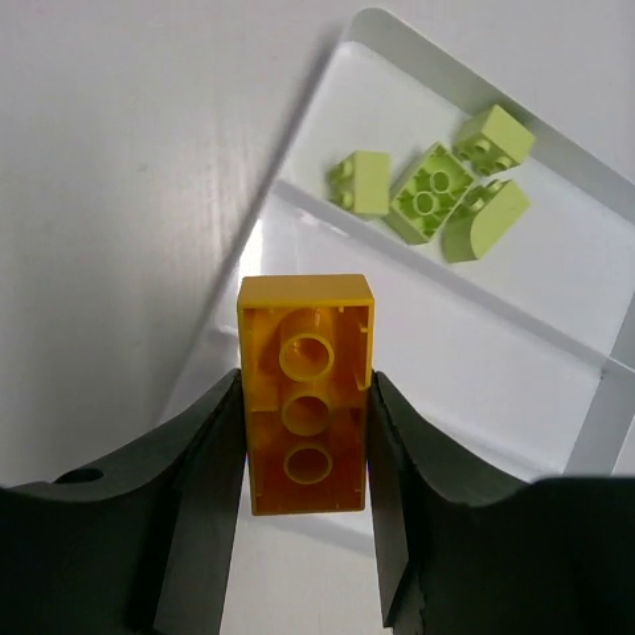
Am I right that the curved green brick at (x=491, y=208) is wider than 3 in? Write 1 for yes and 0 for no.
0

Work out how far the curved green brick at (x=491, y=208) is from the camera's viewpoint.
11 in.

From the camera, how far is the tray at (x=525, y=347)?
13 in.

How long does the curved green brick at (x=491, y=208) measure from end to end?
2 in.

